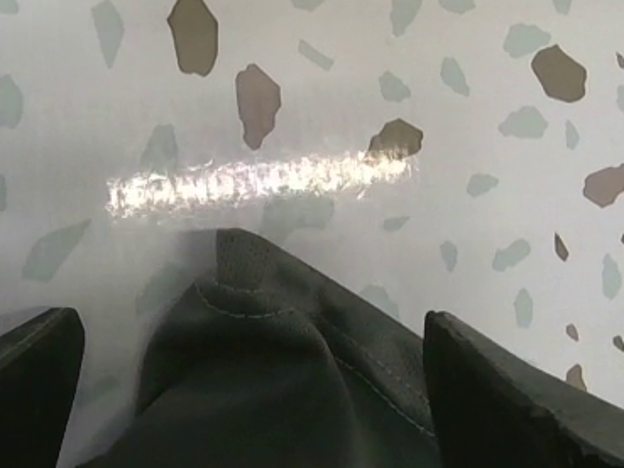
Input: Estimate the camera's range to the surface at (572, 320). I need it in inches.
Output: 8.1 in.
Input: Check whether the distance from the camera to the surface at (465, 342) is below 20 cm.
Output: Yes.
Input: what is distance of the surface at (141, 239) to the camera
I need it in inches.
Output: 6.2 in.
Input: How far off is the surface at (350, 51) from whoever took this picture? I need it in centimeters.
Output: 17.5 cm.
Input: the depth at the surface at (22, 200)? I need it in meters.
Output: 0.146 m.
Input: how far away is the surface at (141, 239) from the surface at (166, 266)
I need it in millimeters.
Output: 9 mm.
